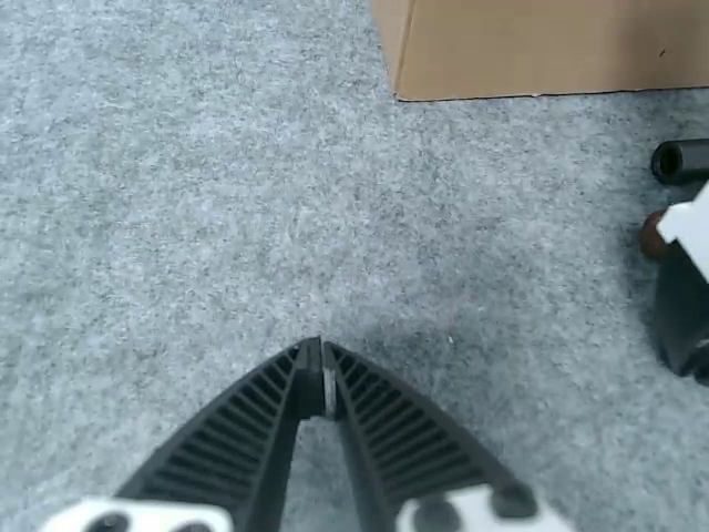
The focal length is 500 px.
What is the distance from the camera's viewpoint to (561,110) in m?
0.235

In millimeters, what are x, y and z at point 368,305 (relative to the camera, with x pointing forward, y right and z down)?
(185, 6, 15)

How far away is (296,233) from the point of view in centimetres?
19.5

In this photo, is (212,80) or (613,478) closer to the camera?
(613,478)

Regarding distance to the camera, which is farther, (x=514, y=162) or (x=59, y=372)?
(x=514, y=162)

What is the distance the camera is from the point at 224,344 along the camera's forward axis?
6.89 inches

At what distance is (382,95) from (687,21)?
129 millimetres

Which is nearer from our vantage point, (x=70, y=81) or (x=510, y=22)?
(x=510, y=22)

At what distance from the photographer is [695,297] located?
14.8 centimetres

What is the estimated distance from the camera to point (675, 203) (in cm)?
21.5

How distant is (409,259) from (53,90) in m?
0.169

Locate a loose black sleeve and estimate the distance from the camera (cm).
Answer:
(677, 161), 21.2 cm

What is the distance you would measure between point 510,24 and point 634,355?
13.4 cm

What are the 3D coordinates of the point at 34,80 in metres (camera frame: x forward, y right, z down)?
(0.218, -0.139, -0.081)

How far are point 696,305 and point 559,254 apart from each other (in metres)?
0.059

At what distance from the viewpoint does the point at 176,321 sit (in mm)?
177

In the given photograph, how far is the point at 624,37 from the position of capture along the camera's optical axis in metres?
0.210

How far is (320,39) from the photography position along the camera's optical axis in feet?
0.797
